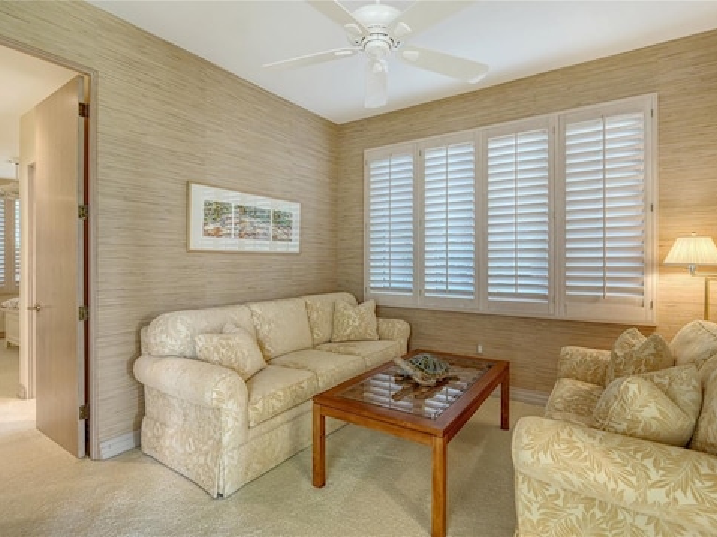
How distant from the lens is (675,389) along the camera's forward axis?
4.30 feet

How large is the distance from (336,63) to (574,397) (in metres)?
3.11

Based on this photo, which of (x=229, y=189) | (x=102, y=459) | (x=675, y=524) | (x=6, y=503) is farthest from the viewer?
(x=229, y=189)

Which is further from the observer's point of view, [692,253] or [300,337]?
[300,337]

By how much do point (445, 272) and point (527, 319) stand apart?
0.91 metres

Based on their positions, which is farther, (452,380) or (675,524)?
(452,380)

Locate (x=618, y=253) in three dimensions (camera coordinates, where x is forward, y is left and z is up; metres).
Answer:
(2.87, -2.16, 0.12)

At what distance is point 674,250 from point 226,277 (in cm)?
355

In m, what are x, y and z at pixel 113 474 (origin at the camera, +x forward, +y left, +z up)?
(2.36, 1.51, -1.28)

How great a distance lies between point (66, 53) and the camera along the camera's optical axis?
2.39 meters

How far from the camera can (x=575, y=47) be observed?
2.79m

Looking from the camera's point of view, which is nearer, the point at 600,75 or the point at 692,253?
the point at 692,253

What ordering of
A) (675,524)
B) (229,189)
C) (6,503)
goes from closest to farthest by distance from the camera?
(675,524) → (6,503) → (229,189)

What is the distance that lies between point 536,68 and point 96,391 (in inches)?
168

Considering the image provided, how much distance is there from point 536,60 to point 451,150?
105cm

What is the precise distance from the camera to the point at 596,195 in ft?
9.68

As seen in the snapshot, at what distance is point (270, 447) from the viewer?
2338mm

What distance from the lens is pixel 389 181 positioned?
4153 millimetres

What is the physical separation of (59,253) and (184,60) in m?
1.74

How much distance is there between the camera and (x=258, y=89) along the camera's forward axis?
11.8 feet

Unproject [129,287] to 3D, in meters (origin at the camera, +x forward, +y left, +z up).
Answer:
(2.69, 1.61, -0.14)

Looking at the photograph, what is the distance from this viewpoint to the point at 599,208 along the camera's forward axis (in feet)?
9.63

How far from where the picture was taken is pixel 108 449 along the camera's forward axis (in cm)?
258
